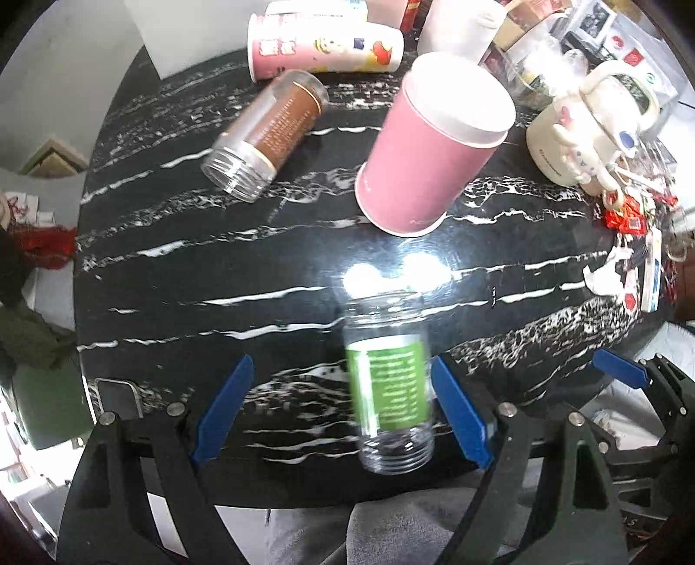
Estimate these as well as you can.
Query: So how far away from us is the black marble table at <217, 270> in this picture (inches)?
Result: I'd estimate 8.5 in.
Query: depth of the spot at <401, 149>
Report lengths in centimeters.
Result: 13.7 cm, roughly.
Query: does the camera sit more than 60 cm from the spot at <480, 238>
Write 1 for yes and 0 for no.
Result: 0
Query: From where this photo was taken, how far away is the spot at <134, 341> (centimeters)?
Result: It's roughly 20.1 cm from the lens.
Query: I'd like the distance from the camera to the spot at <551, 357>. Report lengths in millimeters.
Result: Approximately 223 mm.
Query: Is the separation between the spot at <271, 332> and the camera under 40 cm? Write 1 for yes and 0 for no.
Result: 1
